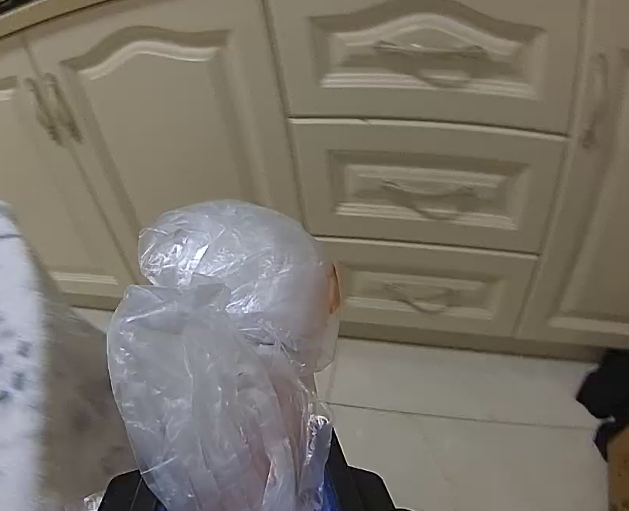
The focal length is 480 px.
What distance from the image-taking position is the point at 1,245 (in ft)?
0.765

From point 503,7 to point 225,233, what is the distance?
54.7 centimetres

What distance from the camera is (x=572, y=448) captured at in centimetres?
79.3

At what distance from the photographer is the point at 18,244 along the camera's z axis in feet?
0.760

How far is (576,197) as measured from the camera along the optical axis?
65.1 cm

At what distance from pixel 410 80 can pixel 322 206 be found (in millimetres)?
263

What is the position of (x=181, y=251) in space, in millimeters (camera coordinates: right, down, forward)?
(-31, -1, 109)

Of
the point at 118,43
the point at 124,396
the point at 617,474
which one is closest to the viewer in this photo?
the point at 124,396

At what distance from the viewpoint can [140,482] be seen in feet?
0.279

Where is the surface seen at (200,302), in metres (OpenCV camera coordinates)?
(-0.025, 0.010, 0.102)

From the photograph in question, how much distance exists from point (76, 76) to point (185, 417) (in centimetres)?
74.4

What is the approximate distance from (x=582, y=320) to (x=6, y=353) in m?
0.926

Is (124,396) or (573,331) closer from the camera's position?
(124,396)

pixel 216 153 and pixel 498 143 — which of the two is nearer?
pixel 498 143

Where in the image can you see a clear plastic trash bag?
[227,420]

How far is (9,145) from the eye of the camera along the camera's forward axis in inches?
30.88

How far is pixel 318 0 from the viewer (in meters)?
0.539

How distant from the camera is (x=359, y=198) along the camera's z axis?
2.453ft
